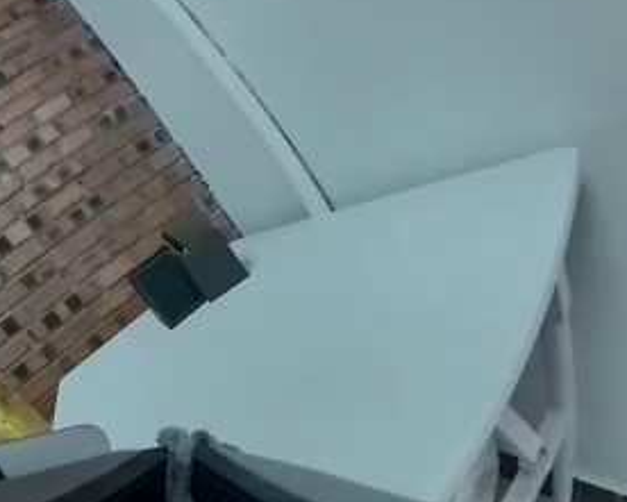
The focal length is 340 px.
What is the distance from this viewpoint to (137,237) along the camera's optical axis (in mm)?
809

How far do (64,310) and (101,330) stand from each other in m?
0.11

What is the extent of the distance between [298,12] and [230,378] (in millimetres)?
473

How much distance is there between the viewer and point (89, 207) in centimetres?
73.8

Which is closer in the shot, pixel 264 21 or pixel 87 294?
pixel 264 21

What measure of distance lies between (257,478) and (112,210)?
871 millimetres

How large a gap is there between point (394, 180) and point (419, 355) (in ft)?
1.21

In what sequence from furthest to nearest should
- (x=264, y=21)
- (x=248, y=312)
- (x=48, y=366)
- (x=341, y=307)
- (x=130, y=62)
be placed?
(x=130, y=62) > (x=48, y=366) > (x=264, y=21) > (x=248, y=312) > (x=341, y=307)

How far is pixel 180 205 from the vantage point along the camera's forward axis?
88.5 cm

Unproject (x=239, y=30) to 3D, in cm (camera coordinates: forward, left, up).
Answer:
(51.4, 9.8, 36.5)

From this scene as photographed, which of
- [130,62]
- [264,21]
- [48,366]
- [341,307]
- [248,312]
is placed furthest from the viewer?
[130,62]

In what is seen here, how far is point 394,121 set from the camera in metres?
0.47

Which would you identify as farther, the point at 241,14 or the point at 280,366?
the point at 241,14

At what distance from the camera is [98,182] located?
0.76 meters

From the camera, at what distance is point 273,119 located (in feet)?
1.99

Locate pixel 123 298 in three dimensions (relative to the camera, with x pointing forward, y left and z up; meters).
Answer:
(0.776, 0.480, -0.121)

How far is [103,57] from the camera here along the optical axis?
773 mm

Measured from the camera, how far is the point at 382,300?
29.0 cm

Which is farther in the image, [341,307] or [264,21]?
[264,21]

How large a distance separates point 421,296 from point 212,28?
0.56 m

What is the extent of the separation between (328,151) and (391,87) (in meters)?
0.17

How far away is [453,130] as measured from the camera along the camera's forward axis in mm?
428

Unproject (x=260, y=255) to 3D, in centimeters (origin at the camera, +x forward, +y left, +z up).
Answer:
(63.2, 9.7, -0.8)
